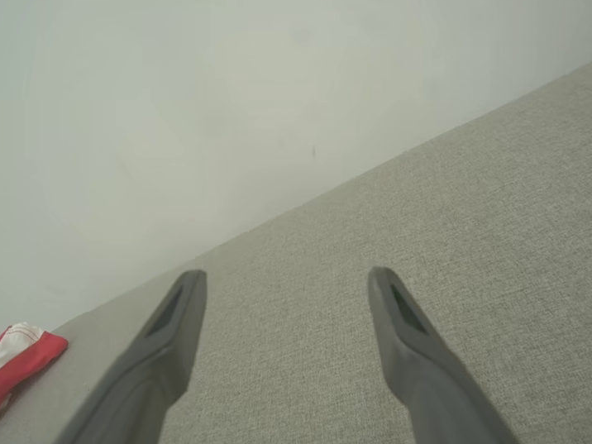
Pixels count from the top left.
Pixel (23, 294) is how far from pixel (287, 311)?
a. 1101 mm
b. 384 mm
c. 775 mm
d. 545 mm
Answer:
c
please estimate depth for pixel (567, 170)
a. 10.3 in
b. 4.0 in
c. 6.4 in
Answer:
a
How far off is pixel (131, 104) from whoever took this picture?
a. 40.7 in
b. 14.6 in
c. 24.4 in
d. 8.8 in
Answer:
c
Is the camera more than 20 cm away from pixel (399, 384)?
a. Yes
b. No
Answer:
b
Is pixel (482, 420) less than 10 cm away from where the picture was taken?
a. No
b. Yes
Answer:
b
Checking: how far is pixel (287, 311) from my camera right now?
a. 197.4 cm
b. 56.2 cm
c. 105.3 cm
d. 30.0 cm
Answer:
d
